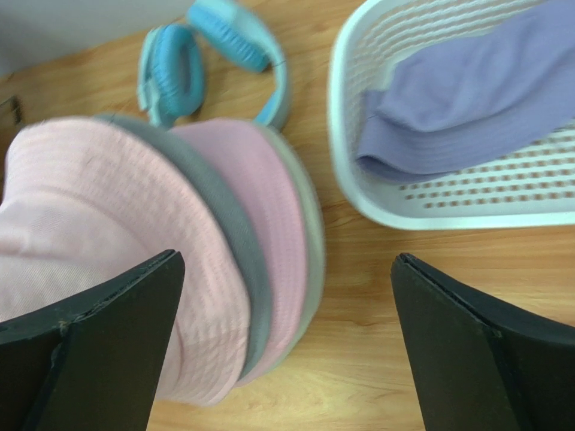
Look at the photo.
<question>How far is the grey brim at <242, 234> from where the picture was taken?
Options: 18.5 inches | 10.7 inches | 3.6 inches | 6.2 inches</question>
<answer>10.7 inches</answer>
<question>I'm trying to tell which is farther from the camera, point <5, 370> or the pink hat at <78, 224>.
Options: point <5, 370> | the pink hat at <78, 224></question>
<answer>the pink hat at <78, 224></answer>
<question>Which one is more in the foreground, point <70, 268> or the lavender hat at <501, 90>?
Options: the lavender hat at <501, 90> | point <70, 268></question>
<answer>point <70, 268></answer>
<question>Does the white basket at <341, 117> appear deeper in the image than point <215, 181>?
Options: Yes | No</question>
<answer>Yes</answer>
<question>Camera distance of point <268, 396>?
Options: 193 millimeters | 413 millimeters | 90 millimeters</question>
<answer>413 millimeters</answer>
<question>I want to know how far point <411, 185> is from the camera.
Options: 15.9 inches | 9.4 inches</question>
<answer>15.9 inches</answer>
